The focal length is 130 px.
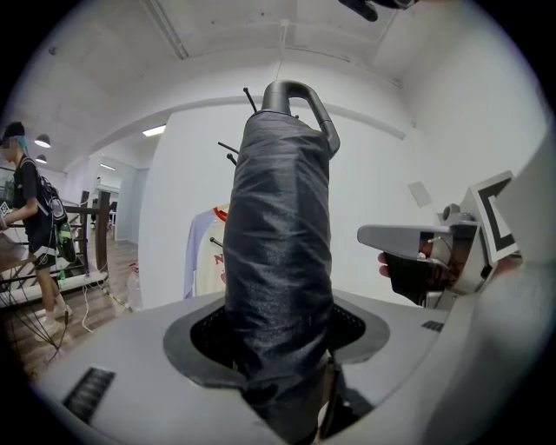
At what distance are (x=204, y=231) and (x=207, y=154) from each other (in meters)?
0.703

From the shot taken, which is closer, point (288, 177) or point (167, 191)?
point (288, 177)

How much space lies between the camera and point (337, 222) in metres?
0.833

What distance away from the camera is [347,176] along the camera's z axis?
0.846 meters

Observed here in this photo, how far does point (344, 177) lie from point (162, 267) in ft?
5.187

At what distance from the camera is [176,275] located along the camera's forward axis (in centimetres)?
83.9

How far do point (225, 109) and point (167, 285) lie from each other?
1581 millimetres

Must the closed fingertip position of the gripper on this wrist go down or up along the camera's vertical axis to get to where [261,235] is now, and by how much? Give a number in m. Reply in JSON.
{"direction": "up", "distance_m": 0.047}

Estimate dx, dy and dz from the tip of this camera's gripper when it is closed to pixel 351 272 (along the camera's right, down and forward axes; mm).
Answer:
(498, 298, 704)

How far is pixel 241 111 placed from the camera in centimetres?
87.9

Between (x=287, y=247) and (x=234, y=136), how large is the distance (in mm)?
1098

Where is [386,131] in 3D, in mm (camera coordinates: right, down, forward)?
(989, -836, 859)

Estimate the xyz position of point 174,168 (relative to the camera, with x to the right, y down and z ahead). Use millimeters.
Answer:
(-874, -453, 879)

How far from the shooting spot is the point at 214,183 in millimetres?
856

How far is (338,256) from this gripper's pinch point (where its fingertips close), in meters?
0.832

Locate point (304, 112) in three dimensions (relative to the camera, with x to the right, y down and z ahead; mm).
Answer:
(209, -894, 873)

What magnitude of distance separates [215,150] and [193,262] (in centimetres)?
82.0

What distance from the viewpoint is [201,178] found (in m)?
0.864

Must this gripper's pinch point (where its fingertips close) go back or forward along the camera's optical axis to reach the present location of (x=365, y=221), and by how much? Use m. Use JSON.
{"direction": "forward", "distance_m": 0.722}

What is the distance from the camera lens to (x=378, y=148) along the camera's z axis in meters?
0.851

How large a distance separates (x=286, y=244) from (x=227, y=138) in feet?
3.656

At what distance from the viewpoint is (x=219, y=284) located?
55.5 cm

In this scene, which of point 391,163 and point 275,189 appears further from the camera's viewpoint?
point 391,163

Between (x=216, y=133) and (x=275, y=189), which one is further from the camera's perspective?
(x=216, y=133)

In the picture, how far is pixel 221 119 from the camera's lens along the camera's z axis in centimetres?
88.4
